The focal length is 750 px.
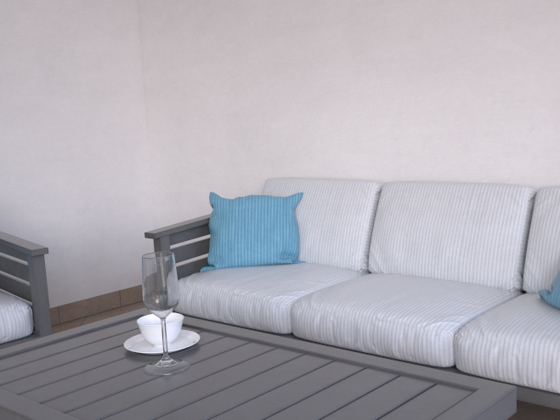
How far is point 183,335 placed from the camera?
2093mm

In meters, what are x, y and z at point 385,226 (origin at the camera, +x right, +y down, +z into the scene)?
(0.43, 0.07, 3.08)

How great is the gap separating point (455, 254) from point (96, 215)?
2.16m

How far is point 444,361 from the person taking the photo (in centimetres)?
236

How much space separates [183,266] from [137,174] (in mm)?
1218

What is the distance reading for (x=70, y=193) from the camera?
13.4 feet

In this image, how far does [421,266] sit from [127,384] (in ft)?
4.90

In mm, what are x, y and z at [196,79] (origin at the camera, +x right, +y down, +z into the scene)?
(-449, -706, 4095)

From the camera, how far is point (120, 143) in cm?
429

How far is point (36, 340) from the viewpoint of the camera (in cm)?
213

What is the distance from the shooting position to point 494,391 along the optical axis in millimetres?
1572

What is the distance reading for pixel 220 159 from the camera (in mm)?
4056

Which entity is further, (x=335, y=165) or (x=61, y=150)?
(x=61, y=150)

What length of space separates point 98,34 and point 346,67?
1512 millimetres

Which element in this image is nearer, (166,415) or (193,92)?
(166,415)

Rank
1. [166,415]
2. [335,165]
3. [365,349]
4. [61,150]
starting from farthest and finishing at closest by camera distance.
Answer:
[61,150] → [335,165] → [365,349] → [166,415]

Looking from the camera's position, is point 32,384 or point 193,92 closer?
point 32,384

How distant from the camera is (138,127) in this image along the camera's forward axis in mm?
4379

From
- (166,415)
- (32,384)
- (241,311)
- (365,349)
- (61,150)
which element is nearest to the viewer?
(166,415)

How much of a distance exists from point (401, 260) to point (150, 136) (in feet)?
6.53

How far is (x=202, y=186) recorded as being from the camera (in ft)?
13.7

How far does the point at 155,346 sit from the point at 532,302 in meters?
1.24

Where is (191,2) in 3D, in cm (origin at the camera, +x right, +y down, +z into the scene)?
(-47, -110, 404)
